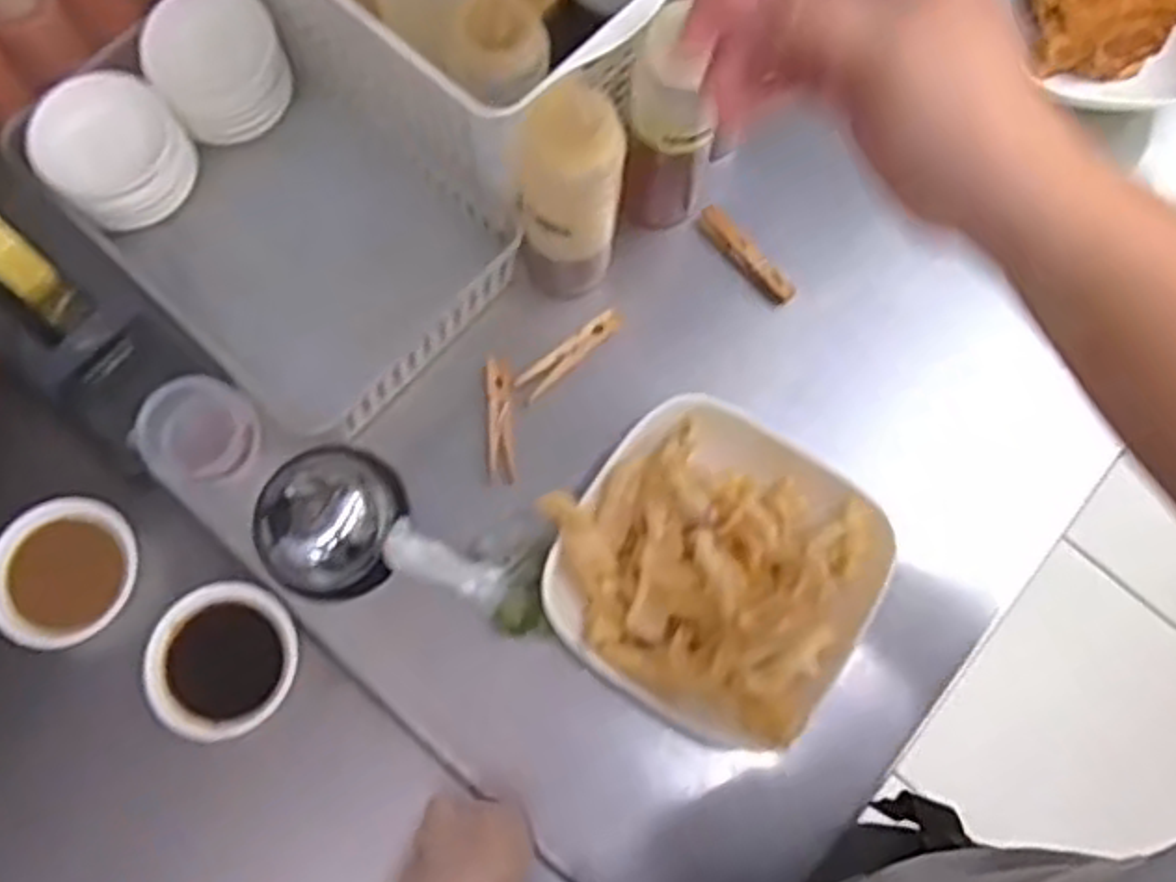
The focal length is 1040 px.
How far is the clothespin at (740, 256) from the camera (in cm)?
60.8
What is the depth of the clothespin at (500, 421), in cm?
57.8
